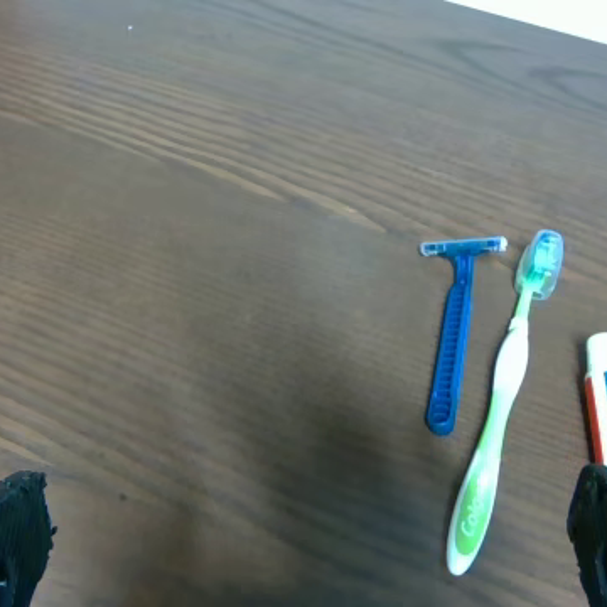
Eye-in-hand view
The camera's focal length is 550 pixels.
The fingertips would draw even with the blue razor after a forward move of 21 cm.
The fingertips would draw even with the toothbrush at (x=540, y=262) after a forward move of 19 cm.
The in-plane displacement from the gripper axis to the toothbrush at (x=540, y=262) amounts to 13 cm right and 3 cm down.
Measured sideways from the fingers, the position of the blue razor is 9 cm right.
